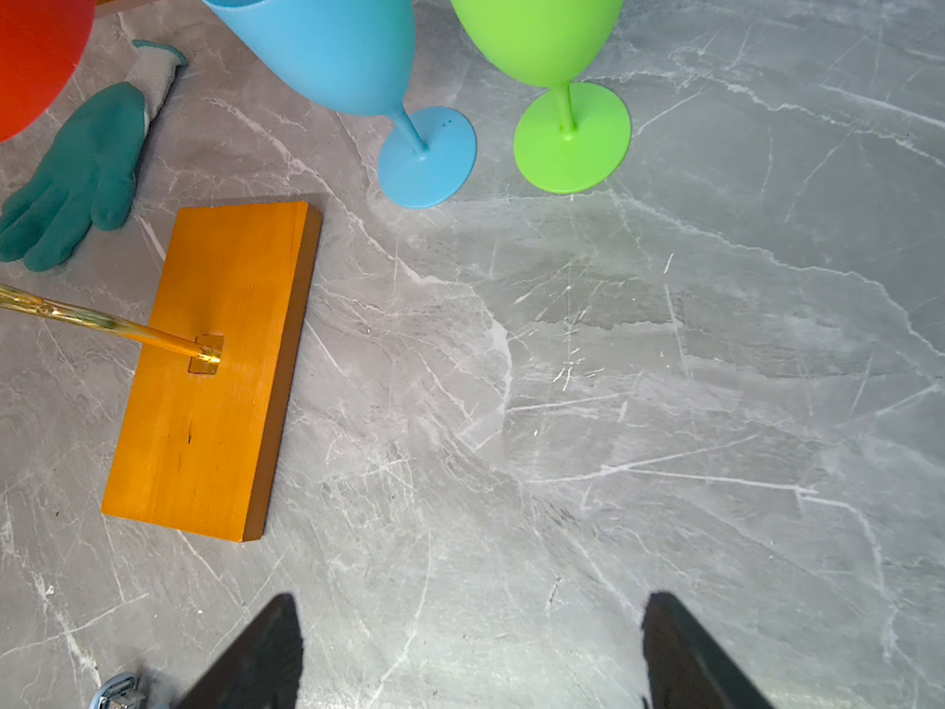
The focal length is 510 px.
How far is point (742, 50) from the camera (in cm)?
30.8
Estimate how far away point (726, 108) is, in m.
0.302
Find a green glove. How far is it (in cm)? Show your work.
Location: (78, 190)
Edge pixels: (25, 265), (181, 55)
Size in the image = √((181 − 25)² + (265 − 55)²) = 262 px
Physical size ≈ 21.9 cm
Depth = focal length × physical size / size in the image = 510 × 21.9 / 262 = 42.6 cm
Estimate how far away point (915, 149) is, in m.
0.265
